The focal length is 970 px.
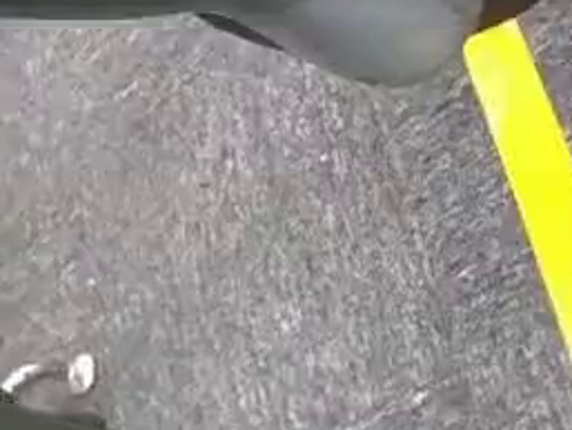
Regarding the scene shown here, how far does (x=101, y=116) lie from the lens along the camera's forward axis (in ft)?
3.82

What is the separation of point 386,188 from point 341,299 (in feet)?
0.33

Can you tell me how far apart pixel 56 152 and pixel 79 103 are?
0.208 ft

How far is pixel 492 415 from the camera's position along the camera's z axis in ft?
2.24

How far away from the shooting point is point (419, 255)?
0.77m

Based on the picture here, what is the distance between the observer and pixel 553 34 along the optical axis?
72.5 cm

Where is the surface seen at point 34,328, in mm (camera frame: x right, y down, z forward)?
(-274, 129, 1152)

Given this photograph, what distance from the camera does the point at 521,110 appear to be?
2.386 feet

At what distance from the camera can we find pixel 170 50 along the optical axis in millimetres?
1096

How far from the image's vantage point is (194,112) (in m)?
1.04

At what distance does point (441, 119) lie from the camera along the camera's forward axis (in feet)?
2.59

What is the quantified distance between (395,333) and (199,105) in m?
0.38

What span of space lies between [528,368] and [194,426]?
0.36 m

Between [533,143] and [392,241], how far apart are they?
0.15m

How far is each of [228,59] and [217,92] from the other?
1.41 inches

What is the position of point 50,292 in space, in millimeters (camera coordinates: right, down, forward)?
(-255, 88, 1147)

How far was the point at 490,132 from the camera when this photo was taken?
745 mm

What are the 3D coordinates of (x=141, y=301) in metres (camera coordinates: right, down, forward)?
(-0.140, 0.089, 1.021)
